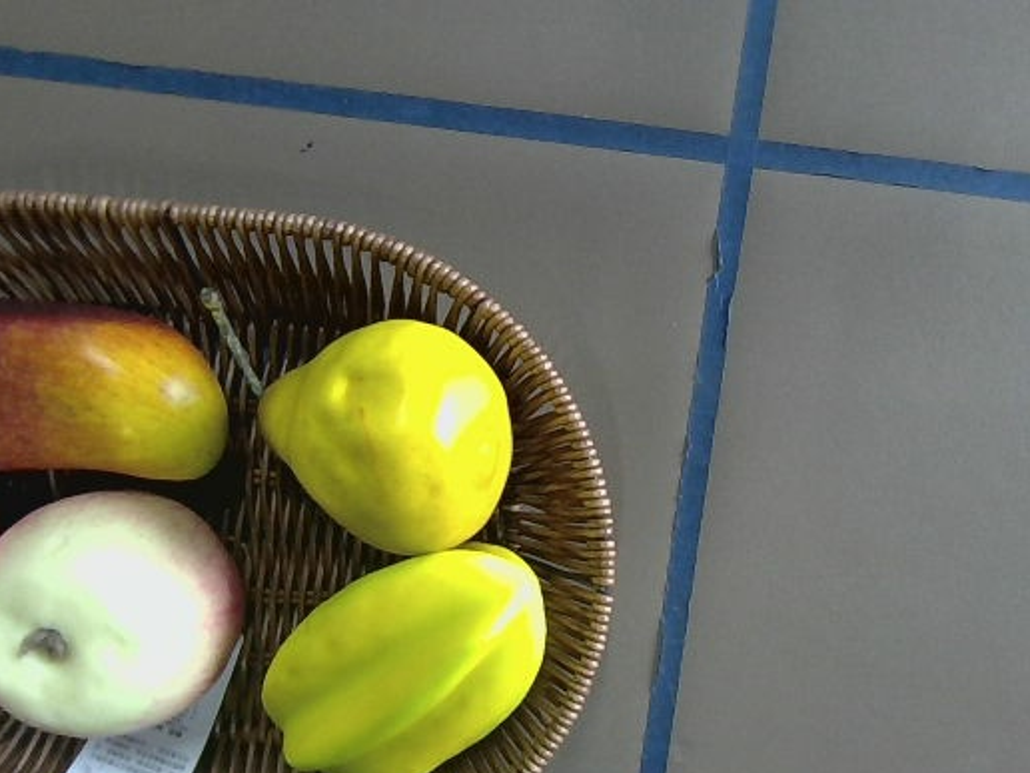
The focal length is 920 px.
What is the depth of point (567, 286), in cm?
34.2
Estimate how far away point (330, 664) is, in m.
0.292
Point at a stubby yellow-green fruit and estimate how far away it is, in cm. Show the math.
Position in the image: (390, 424)
Edge pixels: (331, 344), (478, 528)
Size in pixels = √((478 − 331)² + (528 − 344)²) = 236 px
True size ≈ 7.1 cm
Depth = focal length × true size ÷ size in pixels = 920 × 7.1 ÷ 236 = 27.7 cm
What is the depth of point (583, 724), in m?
0.360
